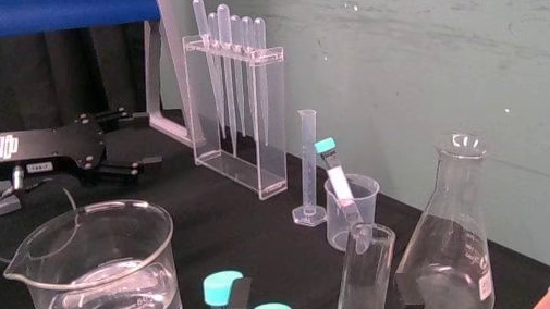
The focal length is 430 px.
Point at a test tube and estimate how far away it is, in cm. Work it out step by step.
Position in the image: (362, 303)
Edges: (339, 299), (385, 306)
Size in the image = √((385 - 339)² + (306 - 299)²) = 47 px
Physical size ≈ 1.8 cm
Distance = focal length × physical size / size in the image = 430 × 1.8 / 47 = 16.5 cm
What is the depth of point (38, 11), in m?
0.543
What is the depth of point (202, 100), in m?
0.626
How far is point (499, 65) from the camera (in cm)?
65.8
